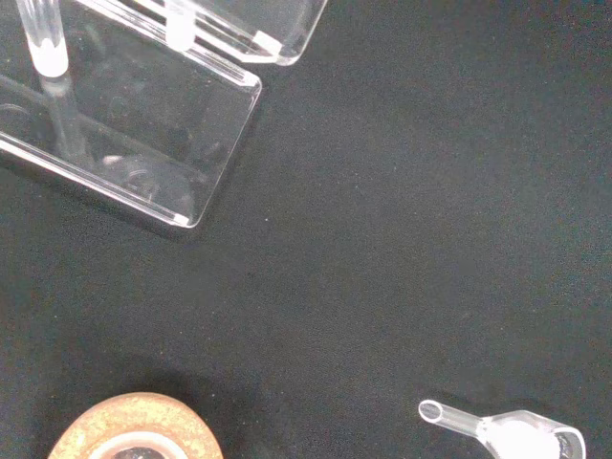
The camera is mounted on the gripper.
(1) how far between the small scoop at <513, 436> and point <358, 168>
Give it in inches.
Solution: 7.1 inches
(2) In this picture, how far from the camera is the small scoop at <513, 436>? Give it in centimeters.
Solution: 34.0 centimeters
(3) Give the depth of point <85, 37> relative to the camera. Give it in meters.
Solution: 0.315 meters
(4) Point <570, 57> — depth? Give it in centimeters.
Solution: 41.4 centimeters
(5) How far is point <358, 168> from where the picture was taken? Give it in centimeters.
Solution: 35.1 centimeters
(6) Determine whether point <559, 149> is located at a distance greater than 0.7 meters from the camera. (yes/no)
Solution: no
